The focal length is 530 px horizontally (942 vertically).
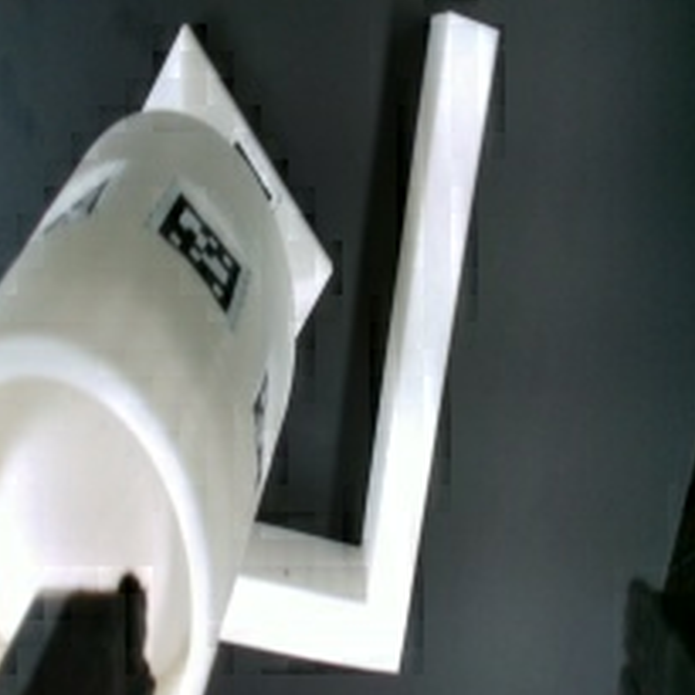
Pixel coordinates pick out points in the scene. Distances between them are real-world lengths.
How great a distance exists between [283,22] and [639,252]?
182mm

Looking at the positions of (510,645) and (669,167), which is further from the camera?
(510,645)

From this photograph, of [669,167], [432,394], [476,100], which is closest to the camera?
[476,100]

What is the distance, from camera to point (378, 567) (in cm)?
25.0

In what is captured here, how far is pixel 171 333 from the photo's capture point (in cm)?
11.2

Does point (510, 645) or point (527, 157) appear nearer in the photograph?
point (527, 157)

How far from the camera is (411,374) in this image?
23.3 cm

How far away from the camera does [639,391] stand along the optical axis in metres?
0.277

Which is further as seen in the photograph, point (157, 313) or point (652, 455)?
point (652, 455)

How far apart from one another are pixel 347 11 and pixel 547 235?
11.3 centimetres

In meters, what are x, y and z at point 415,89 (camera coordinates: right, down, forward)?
(0.031, -0.066, 0.242)

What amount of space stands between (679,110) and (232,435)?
0.778 ft

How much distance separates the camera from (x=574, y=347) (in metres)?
0.270

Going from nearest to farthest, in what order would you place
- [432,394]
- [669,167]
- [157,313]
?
[157,313], [432,394], [669,167]

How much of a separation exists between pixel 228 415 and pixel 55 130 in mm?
162

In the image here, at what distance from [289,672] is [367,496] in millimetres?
71

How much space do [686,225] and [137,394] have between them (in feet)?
0.874

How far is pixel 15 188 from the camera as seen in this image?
23.6 centimetres

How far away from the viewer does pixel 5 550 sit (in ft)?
0.394

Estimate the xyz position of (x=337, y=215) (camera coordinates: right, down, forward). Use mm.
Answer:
(-5, -35, 249)

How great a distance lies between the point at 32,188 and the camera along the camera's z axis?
0.237m

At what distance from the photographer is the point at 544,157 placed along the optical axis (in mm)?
252

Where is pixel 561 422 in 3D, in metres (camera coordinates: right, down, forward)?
(0.110, 0.022, 0.277)
